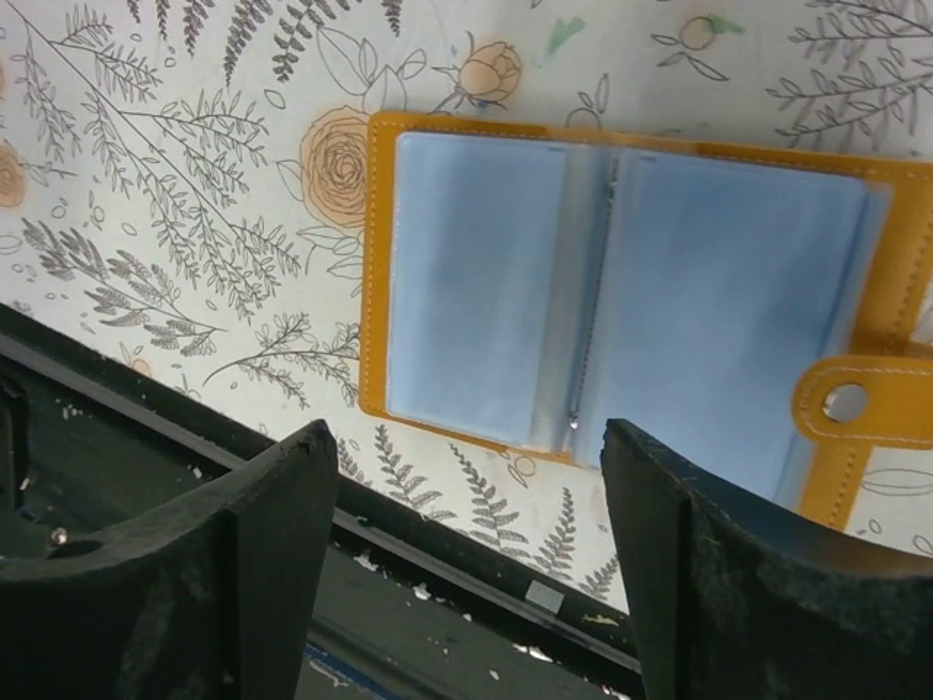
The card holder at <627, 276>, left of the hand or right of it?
Right.
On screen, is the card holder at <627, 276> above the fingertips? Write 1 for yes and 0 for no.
1.
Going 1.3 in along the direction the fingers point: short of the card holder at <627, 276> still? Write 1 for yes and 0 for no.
1
